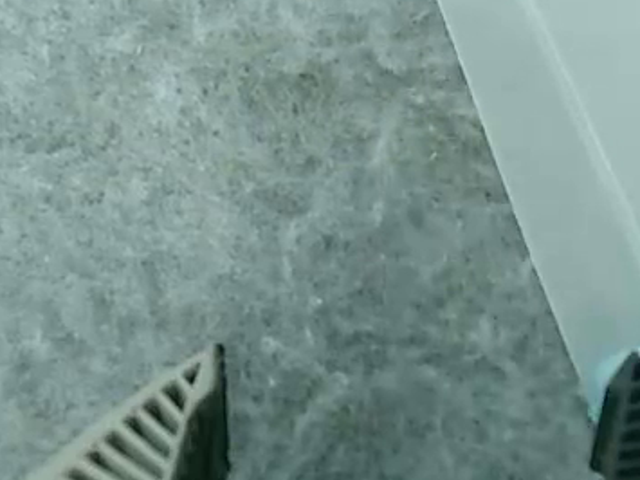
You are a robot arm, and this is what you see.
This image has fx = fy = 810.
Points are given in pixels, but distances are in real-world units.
Let me check the distance from point (x=320, y=35) to point (x=585, y=172). It comes to 2.6 inches.
I'm trying to tell which is farther from the camera, point (x=585, y=172) or point (x=332, y=387). My answer is point (x=585, y=172).
Between point (x=329, y=13) and point (x=332, y=387), what's the distance? approx 3.3 inches
Please report the distance between the lens and point (x=280, y=354). 6.1 inches, roughly.
Now find how far point (x=336, y=295) is from point (x=280, y=354). Best guess: 0.7 inches.
Along the viewing direction, how far away is point (x=273, y=378)? Looks like 6.0 inches.
Estimate the camera's range to point (x=336, y=295). It's 6.3 inches away.
Looking at this photo, what's the depth of point (x=320, y=35)? It's 7.1 inches away.
